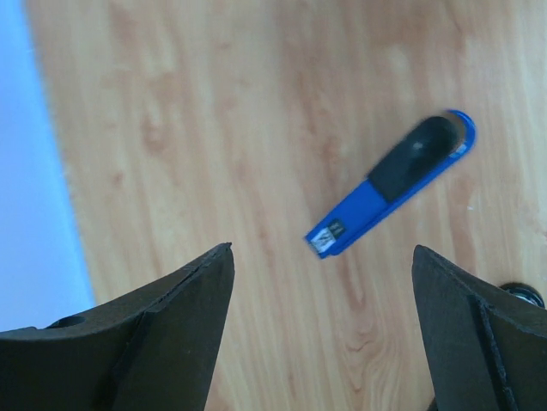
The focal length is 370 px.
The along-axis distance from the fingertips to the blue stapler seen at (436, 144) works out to 8.8 cm.
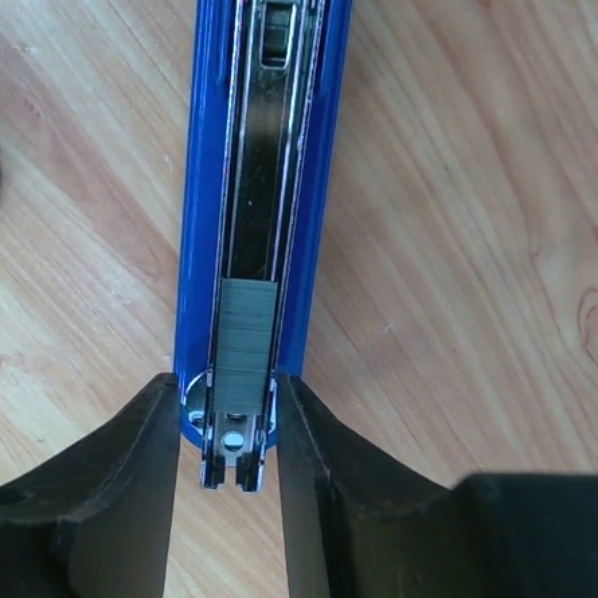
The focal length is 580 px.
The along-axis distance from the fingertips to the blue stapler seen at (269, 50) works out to 2.6 cm.
